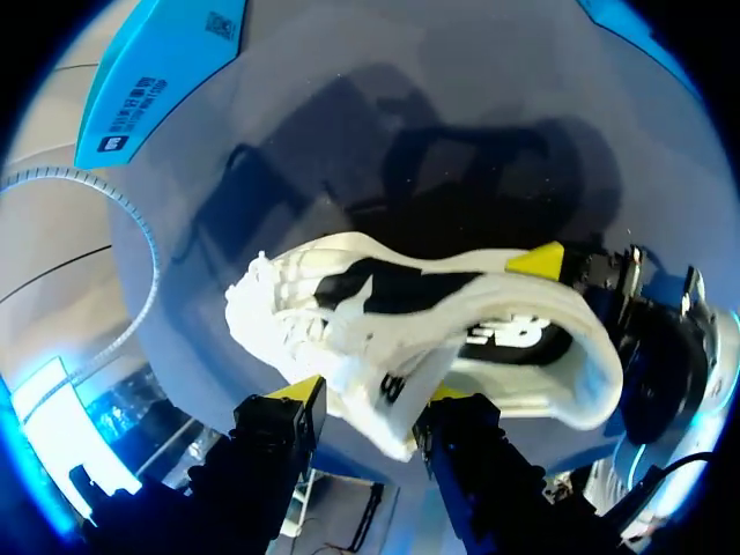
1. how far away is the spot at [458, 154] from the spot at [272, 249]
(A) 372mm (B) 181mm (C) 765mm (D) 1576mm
B
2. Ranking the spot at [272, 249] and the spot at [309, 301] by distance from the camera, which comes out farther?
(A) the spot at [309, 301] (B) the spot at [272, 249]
B
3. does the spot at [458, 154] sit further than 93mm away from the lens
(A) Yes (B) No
A
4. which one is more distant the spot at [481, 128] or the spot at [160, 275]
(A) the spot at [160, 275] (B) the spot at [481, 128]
A
